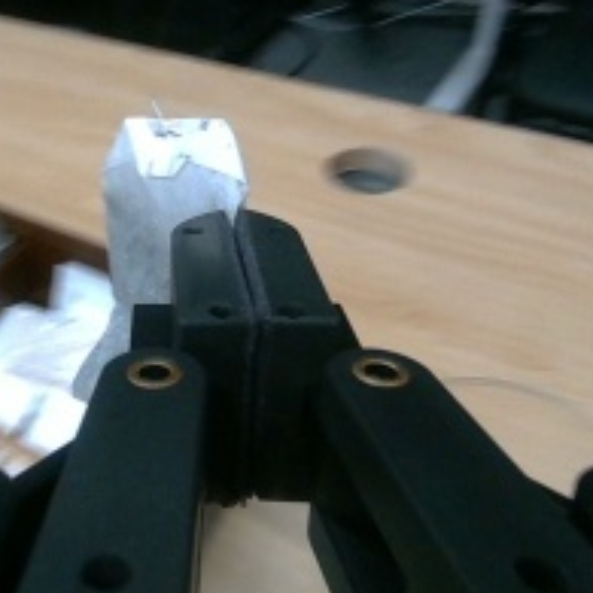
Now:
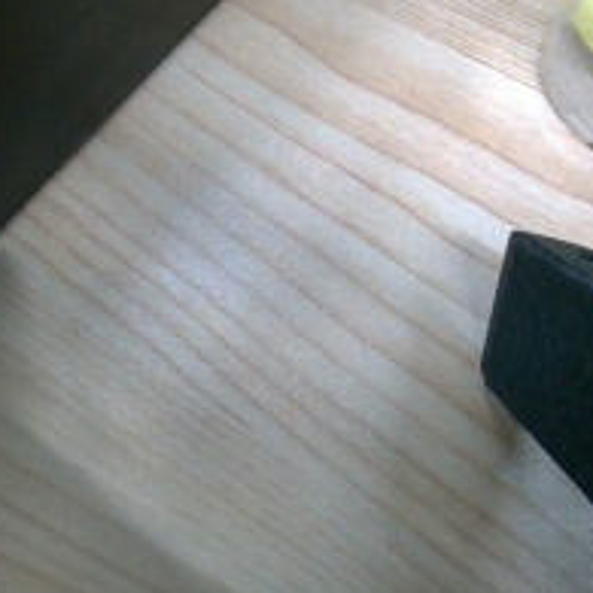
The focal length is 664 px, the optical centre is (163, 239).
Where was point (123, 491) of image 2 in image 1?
out of view
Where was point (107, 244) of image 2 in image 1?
out of view
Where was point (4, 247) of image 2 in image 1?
out of view
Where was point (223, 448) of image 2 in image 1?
out of view
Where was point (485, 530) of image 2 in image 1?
out of view
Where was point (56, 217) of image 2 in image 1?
out of view
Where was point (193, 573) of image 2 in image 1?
out of view
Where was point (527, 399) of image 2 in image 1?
on the gripper
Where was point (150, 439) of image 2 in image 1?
out of view
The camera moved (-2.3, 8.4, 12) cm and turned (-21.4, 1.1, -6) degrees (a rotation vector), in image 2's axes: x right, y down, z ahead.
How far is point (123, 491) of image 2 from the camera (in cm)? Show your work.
Match in image 1: out of view, so can't triangulate
Depth by eye ≈ 9.3 cm
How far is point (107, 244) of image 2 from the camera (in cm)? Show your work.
Match in image 1: out of view, so can't triangulate
Depth by eye ≈ 11.1 cm
